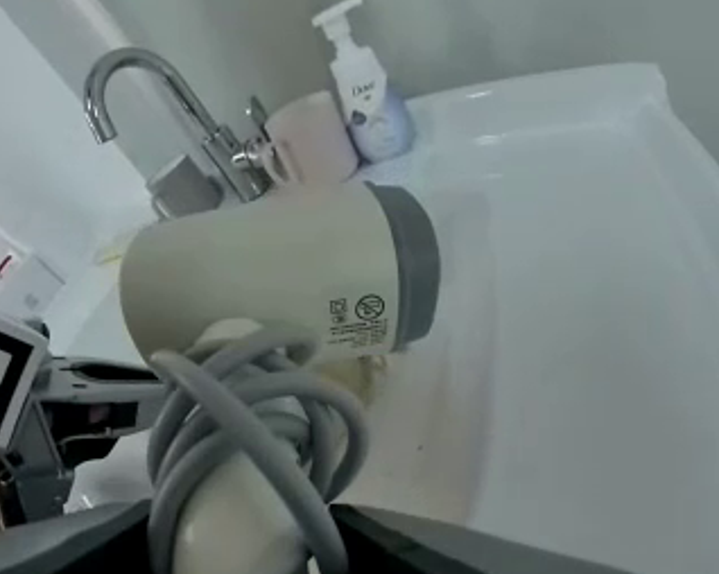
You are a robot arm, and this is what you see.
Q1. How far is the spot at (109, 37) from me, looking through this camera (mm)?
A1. 484 millimetres

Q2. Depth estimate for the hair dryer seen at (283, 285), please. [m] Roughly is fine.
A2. 0.11 metres

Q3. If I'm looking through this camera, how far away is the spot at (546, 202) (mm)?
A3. 299 millimetres

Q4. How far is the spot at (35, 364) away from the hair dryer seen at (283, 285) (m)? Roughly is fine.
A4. 0.14 metres

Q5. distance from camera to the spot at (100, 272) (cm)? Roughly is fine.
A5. 58 centimetres

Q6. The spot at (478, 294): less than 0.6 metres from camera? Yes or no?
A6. Yes

